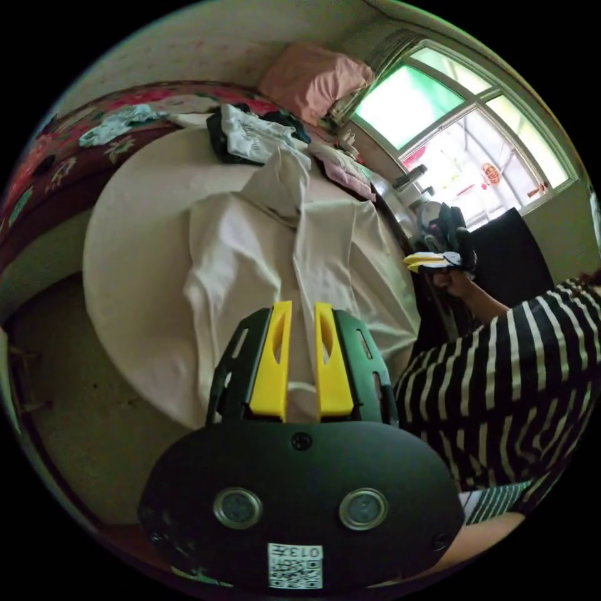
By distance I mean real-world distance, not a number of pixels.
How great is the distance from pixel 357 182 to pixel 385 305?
0.55 metres

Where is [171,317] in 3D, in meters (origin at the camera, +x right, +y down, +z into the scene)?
(-0.187, 0.018, 0.208)

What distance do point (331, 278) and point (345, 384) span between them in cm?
34.1

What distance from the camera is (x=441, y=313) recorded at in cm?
73.3

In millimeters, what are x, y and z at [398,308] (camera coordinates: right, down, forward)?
(301, 11, 510)

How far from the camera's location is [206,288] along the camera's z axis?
9.56 inches

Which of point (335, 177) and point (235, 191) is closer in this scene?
point (235, 191)

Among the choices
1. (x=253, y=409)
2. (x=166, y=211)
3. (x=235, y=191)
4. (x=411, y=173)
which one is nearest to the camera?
(x=253, y=409)

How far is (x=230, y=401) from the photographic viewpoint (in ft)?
0.20

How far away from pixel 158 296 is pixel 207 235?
0.13 metres

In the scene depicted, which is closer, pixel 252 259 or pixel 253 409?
pixel 253 409

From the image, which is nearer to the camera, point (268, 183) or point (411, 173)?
point (268, 183)

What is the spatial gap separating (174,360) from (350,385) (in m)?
0.23

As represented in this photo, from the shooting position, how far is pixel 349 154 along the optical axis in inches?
39.85

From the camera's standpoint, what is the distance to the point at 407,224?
2.864ft

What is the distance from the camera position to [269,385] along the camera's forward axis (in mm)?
69

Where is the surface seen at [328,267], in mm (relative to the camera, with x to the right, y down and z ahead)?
(59, -89, 400)

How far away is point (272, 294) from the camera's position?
0.30m

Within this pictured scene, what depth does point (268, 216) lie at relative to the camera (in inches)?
14.15

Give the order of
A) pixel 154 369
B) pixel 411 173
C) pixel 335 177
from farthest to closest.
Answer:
pixel 411 173 > pixel 335 177 > pixel 154 369

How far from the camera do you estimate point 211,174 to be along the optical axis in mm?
311

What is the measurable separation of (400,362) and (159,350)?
22.85 inches

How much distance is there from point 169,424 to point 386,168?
1899 mm
